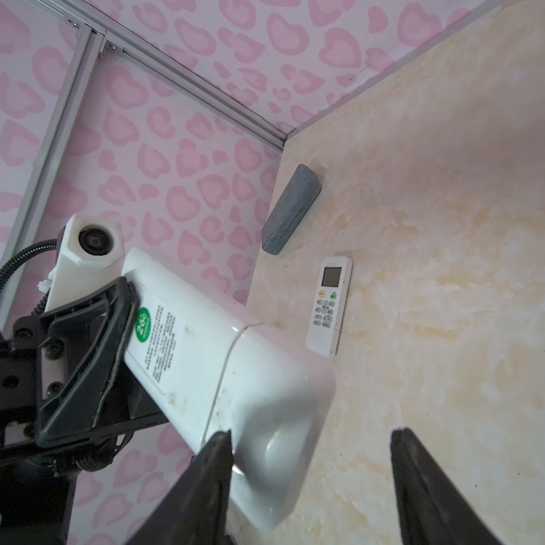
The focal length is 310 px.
Must the end effector translate rightward to align with the remote control?
Answer:
yes
Camera distance of the remote control? Roughly is fine.
Answer:
0.42 m
